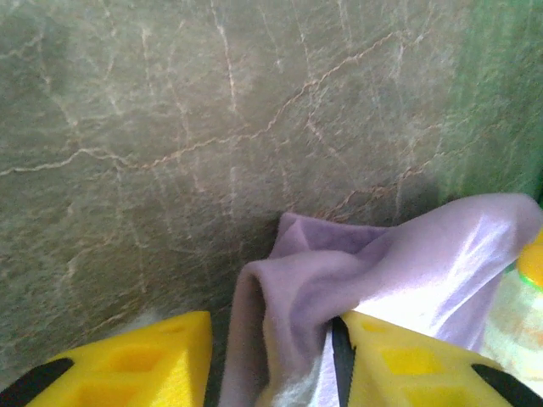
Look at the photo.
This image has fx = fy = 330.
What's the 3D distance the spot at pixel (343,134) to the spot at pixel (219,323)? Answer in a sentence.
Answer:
It comes to 8.2cm.
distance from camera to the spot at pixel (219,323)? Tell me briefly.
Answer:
Roughly 11.6cm from the viewpoint.
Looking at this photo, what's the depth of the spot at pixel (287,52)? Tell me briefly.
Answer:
Roughly 9.9cm.
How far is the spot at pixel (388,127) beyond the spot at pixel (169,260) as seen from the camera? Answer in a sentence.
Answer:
The spot at pixel (388,127) sits 4.5cm further back.
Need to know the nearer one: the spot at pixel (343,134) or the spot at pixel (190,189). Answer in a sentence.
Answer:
That's the spot at pixel (190,189).
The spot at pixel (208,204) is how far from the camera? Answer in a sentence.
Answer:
It's 9.8cm away.
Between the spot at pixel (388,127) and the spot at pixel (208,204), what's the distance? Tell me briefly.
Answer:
8.7cm
